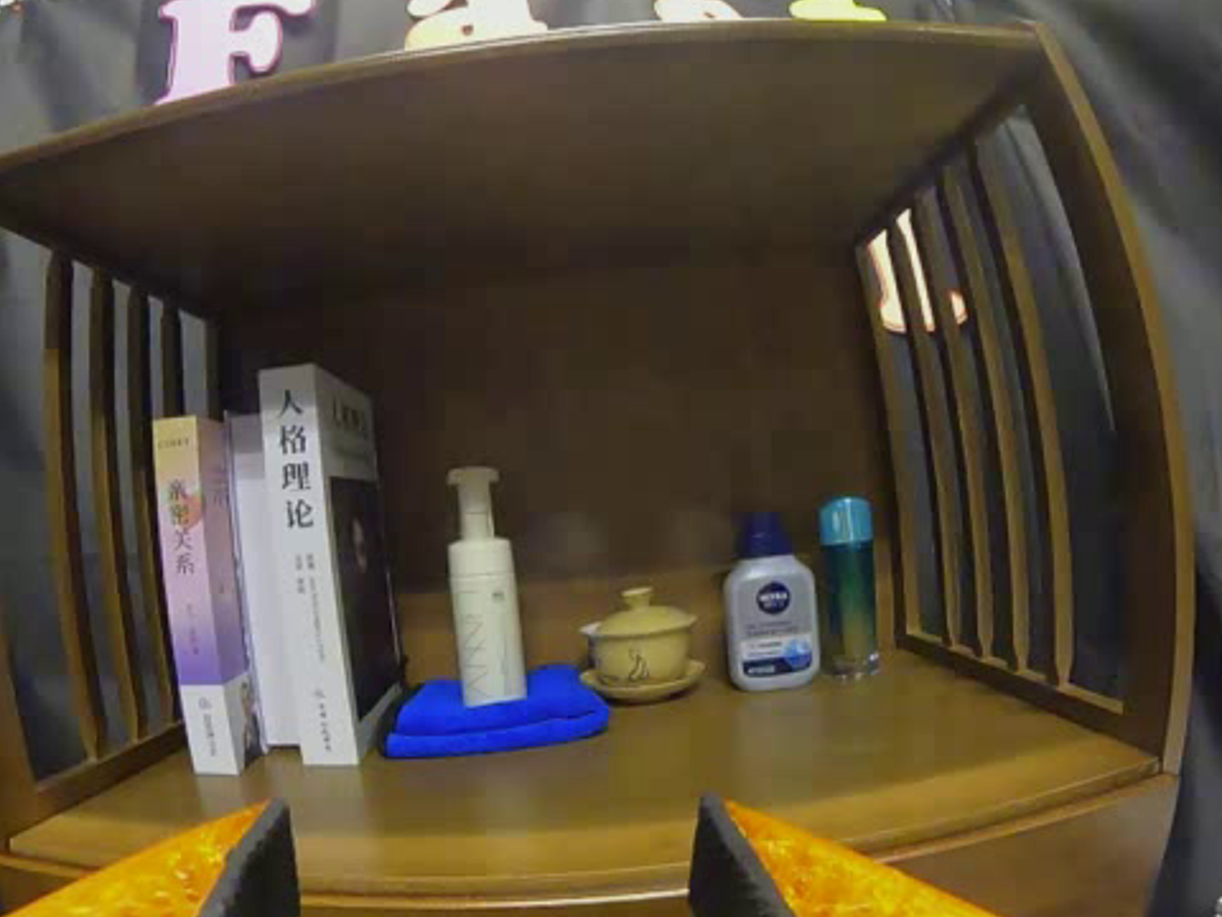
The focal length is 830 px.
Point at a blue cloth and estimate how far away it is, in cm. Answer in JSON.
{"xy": [558, 714], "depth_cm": 47.0}
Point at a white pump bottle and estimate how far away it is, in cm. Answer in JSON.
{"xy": [479, 556], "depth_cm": 53.1}
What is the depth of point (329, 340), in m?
0.66
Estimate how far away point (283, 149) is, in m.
0.38
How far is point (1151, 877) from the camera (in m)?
0.24
